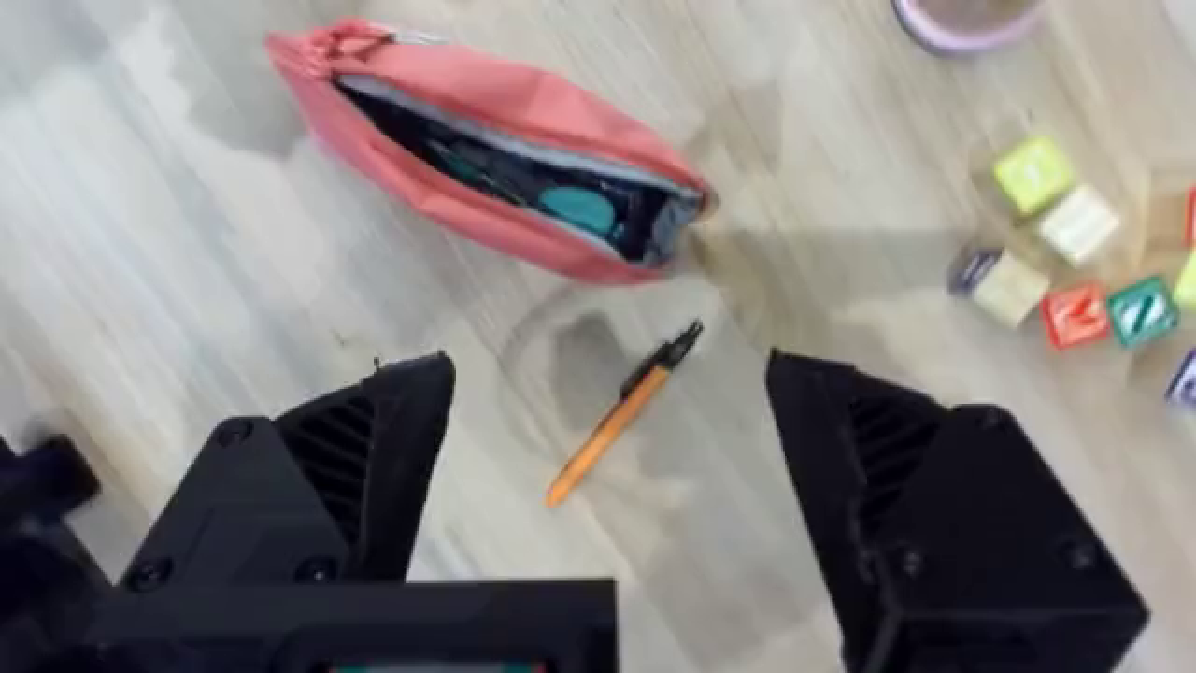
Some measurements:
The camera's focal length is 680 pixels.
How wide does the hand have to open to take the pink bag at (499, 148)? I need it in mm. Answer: roughly 85mm
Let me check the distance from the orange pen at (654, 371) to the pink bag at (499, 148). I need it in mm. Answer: roughly 154mm
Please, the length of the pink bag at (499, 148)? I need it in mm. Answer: roughly 215mm
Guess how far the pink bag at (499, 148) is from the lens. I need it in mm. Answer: roughly 328mm
